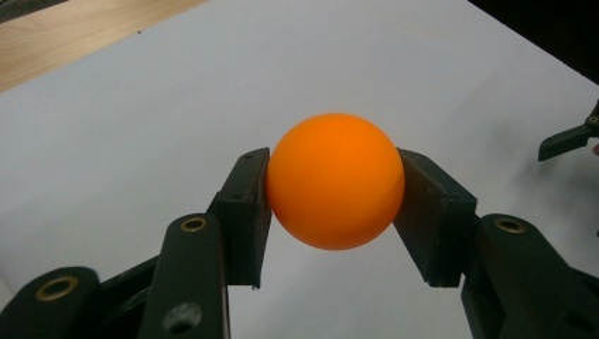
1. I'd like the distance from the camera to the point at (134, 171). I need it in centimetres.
23.8 cm, roughly.
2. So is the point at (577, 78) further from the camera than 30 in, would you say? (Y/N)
N
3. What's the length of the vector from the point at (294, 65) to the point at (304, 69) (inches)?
I get 0.4 in.
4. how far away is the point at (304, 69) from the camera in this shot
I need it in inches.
Estimated at 12.6 in.
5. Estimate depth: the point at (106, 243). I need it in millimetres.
The camera is 212 mm from the point at (106, 243).
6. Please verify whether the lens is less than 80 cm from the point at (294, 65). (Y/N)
Y
